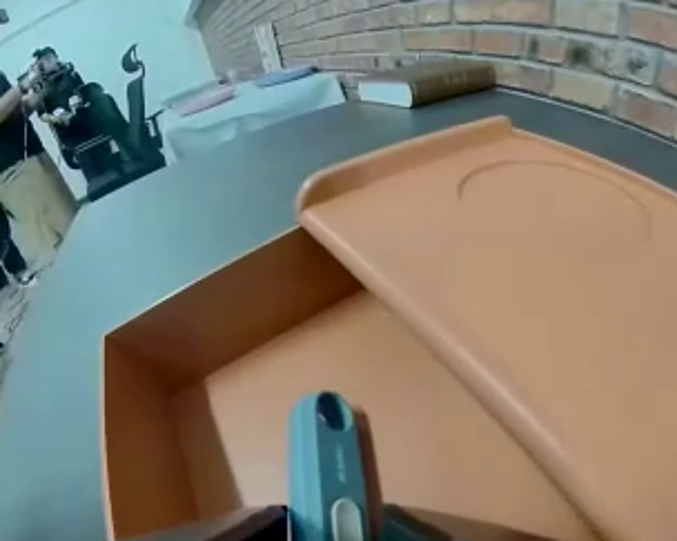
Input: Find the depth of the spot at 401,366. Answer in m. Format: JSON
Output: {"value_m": 0.149}
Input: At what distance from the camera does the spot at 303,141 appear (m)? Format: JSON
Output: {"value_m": 0.494}
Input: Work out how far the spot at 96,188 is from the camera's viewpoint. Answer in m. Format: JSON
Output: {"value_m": 2.117}
